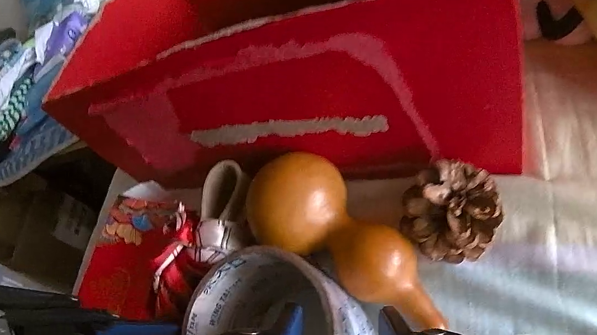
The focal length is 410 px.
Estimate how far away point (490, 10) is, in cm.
12.4
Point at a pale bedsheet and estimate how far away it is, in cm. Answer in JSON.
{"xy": [589, 269], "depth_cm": 18.1}
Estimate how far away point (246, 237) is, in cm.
23.6
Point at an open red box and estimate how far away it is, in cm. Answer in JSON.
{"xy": [313, 97], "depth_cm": 18.5}
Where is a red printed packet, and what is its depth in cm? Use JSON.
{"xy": [119, 280], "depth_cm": 23.8}
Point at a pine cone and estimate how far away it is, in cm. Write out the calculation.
Position in the image: (451, 211)
Opposite edges: (427, 258), (473, 166)
Size in pixels = sqrt((473 - 427)^2 + (258 - 166)^2) = 103 px
Physical size ≈ 5.0 cm
Distance from the camera = focal length * physical size / size in pixels = 410 * 5.0 / 103 = 19.9 cm
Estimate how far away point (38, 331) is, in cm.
14.0
